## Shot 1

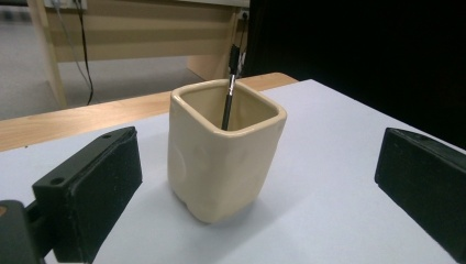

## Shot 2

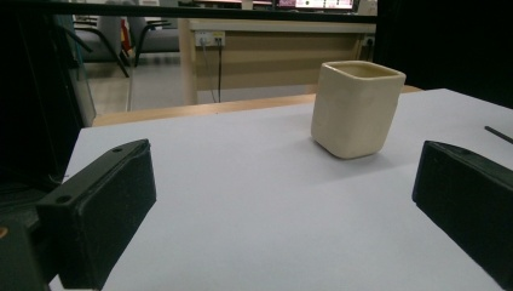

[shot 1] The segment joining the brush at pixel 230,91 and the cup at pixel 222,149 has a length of 8 cm.
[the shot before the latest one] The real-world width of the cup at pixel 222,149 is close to 10 cm.
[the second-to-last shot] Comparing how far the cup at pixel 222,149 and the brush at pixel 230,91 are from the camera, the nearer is the cup.
